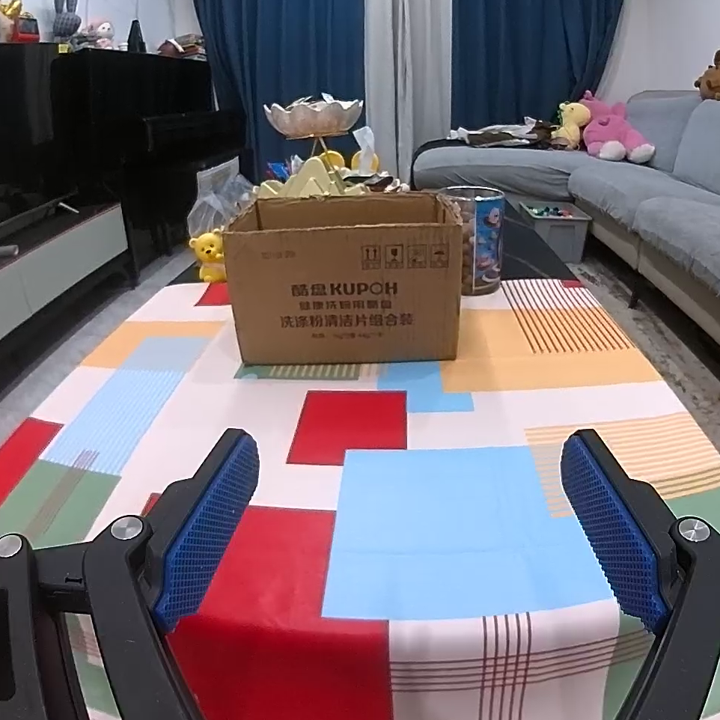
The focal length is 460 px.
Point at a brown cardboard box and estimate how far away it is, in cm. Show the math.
Position in the image: (347, 278)
Opposite edges: (228, 284), (460, 274)
Size in the image = sqrt((460 - 228)**2 + (284 - 274)**2) = 232 px
True size ~ 23.0 cm
Distance = focal length * true size / size in the image = 460 * 23.0 / 232 = 45.6 cm
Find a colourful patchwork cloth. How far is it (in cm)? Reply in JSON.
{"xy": [409, 599], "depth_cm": 23.5}
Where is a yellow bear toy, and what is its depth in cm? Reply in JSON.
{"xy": [209, 251], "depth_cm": 69.2}
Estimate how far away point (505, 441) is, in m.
0.371
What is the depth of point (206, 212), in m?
0.748
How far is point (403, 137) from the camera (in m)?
2.782
